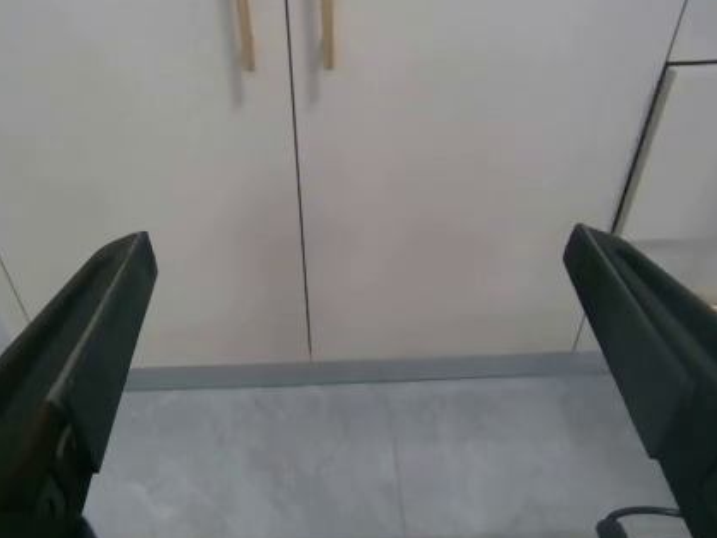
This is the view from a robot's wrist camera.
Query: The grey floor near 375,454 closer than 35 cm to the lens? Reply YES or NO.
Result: NO
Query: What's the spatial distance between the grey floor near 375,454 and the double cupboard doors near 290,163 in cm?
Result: 47.7
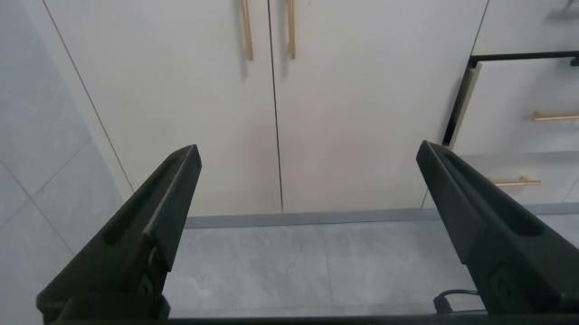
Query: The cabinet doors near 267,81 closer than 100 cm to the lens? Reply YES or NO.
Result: YES
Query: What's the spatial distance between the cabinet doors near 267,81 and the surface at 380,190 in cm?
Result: 43.4
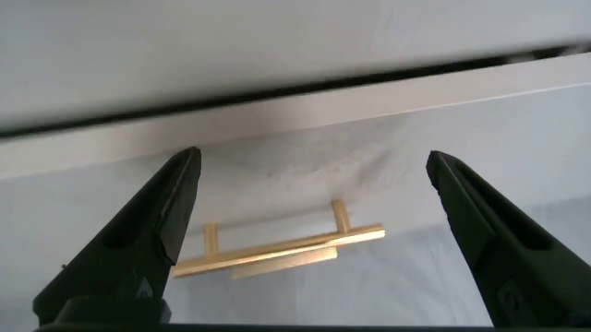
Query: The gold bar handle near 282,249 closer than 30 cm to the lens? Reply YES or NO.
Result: YES
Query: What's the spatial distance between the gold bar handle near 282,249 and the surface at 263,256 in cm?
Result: 1.6
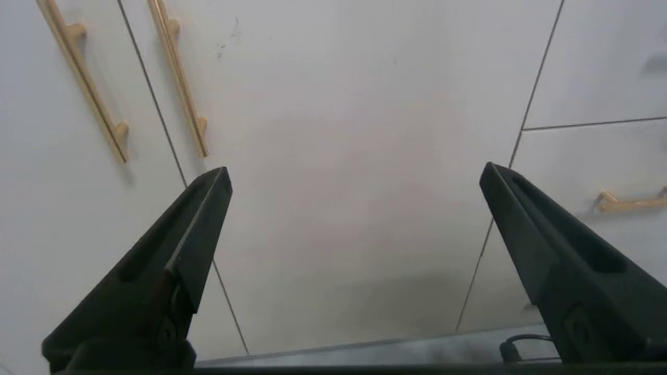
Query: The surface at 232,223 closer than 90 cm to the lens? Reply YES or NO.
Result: YES
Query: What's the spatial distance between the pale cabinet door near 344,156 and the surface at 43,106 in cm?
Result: 28.9
